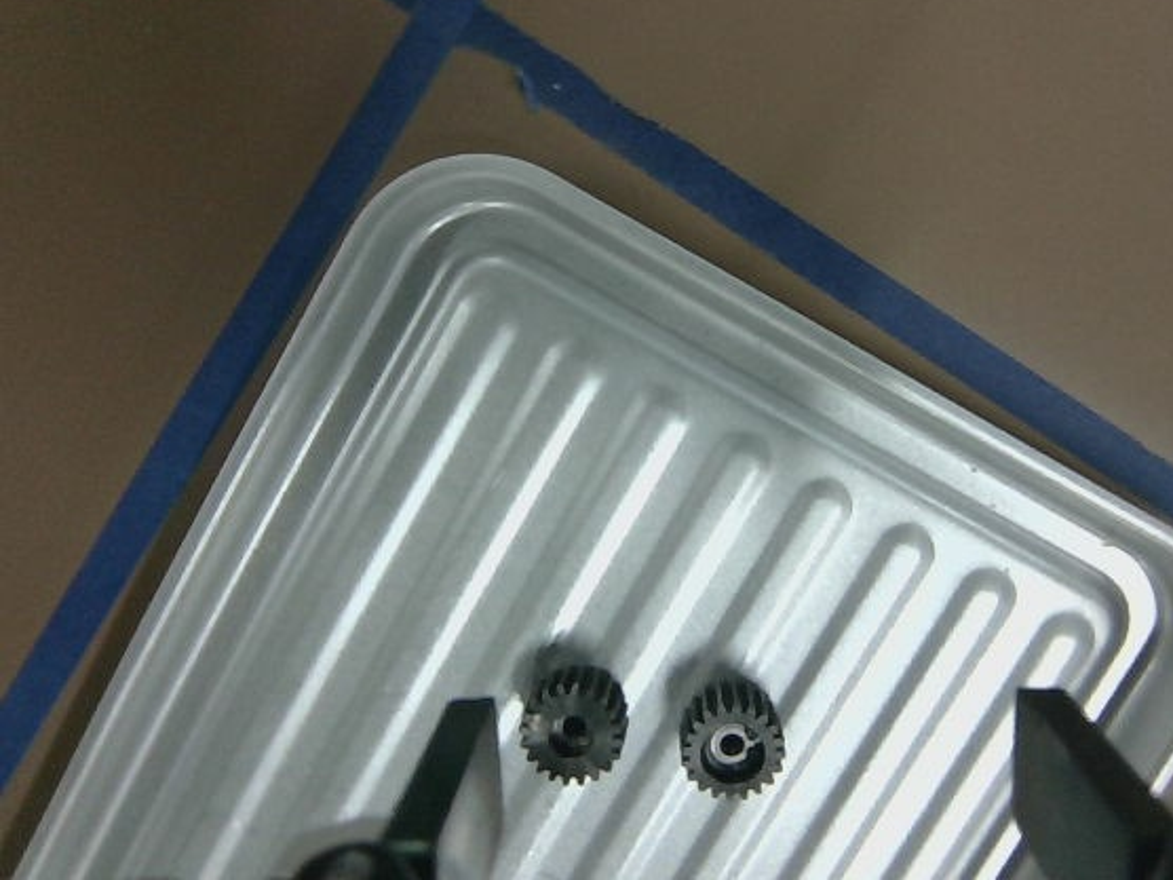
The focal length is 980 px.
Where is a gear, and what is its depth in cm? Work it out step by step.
Location: (574, 722)
Edges: (574, 667), (574, 779)
Size in pixels = 779 - 667 = 112 px
Actual size ≈ 2.2 cm
Depth = focal length × actual size / size in pixels = 980 × 2.2 / 112 = 19.2 cm
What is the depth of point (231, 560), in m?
0.20
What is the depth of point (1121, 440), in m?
0.21
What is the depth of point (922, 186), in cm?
20.1
